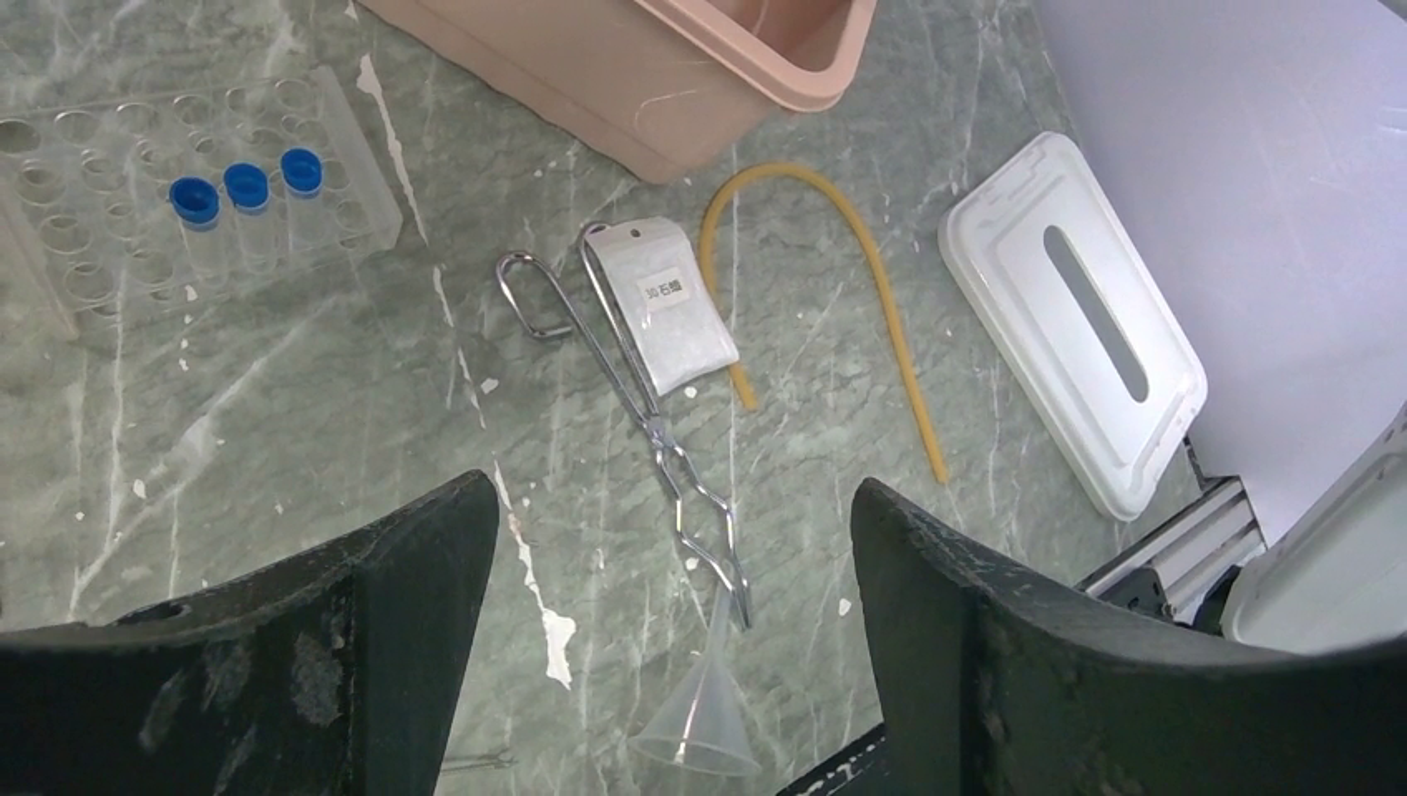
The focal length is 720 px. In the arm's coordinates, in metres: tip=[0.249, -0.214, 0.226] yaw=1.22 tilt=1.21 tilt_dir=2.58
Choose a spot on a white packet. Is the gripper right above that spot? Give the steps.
White packet: at (669, 305)
Going straight down, the gripper lands at: (459, 545)
Error right in the image: about 0.097 m
Error up in the image: about 0.134 m
Image right, in the arm's axes = (cos(yaw), sin(yaw)) = (cos(1.22), sin(1.22)) = (0.344, 0.939)
Image up, in the arm's axes = (-sin(yaw), cos(yaw)) = (-0.939, 0.344)
Move = error right * image right + error up * image up = 0.097 * (0.344, 0.939) + 0.134 * (-0.939, 0.344) = (-0.092, 0.137) m
New position = tip + move = (0.249, -0.214) + (-0.092, 0.137) = (0.157, -0.077) m
Length of the move = sqrt((-0.092)^2 + 0.137^2) = 0.165 m
Lined up (within 0.02 m)? 0.165 >= 0.02, so no
